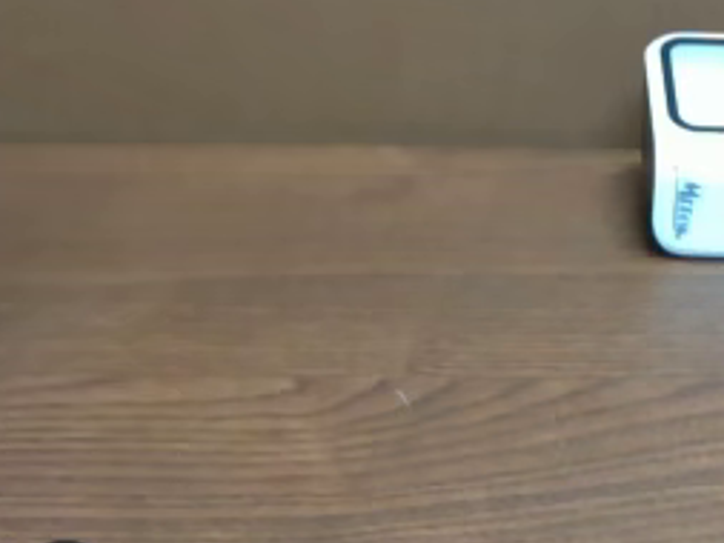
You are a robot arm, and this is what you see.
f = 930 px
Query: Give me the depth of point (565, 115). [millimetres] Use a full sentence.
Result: The distance from the camera to point (565, 115) is 610 mm.
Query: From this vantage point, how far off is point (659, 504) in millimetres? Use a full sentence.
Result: The camera's distance to point (659, 504) comes out to 324 mm.
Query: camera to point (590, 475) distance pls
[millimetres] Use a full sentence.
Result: From the lens, point (590, 475) is about 341 mm away.
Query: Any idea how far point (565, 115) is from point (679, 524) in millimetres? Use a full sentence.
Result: From point (565, 115) to point (679, 524) it is 354 mm.
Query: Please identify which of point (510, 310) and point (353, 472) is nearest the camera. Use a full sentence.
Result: Between point (510, 310) and point (353, 472), the one that comes first in depth is point (353, 472).
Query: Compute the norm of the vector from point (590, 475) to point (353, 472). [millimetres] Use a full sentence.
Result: Point (590, 475) and point (353, 472) are 89 mm apart.
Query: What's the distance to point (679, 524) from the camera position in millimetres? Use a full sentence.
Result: Point (679, 524) sits 315 mm from the camera.
